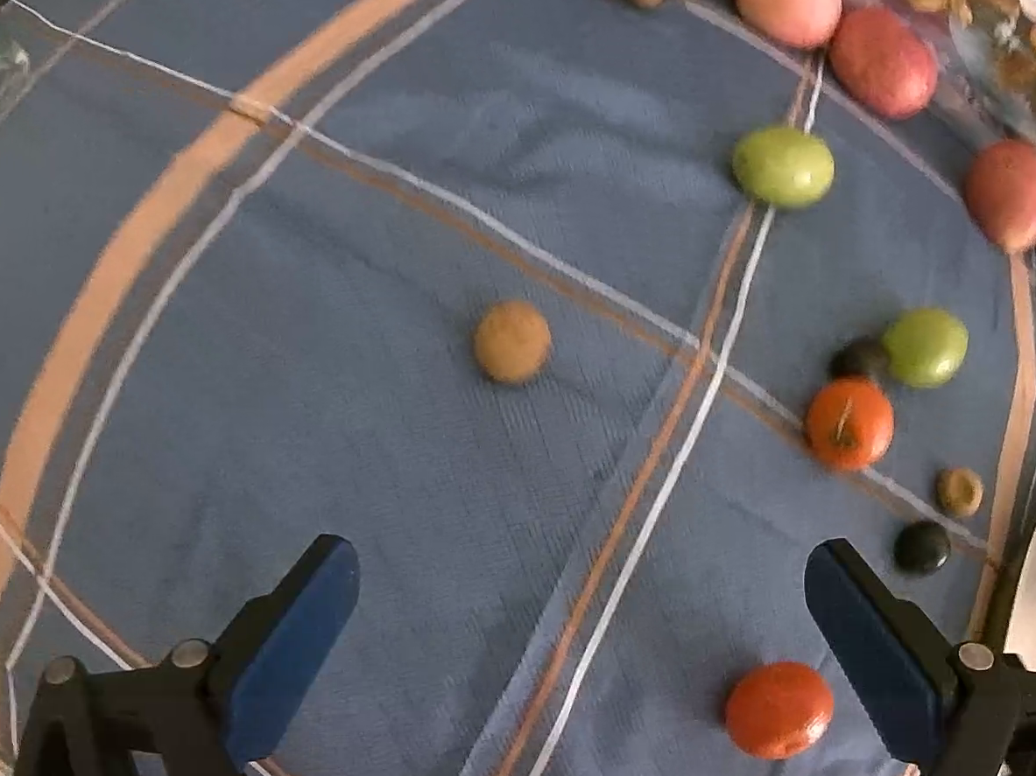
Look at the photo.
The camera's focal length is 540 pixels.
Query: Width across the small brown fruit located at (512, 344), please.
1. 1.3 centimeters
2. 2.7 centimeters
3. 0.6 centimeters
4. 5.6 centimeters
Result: 2.
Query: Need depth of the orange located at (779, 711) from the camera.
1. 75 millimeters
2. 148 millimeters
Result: 2.
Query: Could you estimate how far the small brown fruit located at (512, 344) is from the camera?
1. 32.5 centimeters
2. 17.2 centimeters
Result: 2.
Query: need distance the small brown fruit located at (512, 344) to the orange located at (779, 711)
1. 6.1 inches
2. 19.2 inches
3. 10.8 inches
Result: 1.
